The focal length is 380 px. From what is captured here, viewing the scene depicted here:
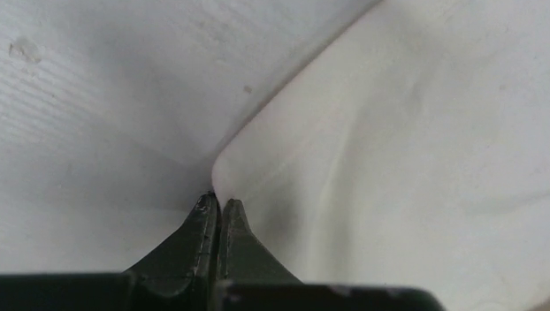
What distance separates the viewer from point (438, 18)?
14.8 cm

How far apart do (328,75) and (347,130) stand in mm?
25

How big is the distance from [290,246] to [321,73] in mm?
77

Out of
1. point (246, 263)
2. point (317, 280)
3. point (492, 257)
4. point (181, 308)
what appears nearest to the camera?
point (181, 308)

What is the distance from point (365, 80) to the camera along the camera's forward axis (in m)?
0.15

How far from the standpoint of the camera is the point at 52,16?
0.353ft

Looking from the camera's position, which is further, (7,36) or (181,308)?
(7,36)

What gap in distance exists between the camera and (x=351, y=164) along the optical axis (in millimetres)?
164

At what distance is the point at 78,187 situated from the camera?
13.0 cm

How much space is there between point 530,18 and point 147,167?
160 millimetres

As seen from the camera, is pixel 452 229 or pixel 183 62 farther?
pixel 452 229

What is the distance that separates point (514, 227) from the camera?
212 millimetres

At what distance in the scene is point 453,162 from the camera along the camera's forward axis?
179 mm

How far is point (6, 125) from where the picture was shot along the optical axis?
0.12m

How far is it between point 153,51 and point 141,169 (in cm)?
4.2

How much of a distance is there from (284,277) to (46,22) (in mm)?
100

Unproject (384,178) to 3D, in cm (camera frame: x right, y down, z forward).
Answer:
(4.7, 1.0, 17.2)

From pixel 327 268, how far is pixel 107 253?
0.10 meters

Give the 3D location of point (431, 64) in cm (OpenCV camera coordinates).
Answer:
(6.0, -3.5, 15.6)

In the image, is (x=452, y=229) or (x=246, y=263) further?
(x=452, y=229)

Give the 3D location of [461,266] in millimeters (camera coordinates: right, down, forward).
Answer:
(98, 59, 212)

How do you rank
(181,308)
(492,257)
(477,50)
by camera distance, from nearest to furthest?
1. (181,308)
2. (477,50)
3. (492,257)

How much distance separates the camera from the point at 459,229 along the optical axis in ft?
0.66
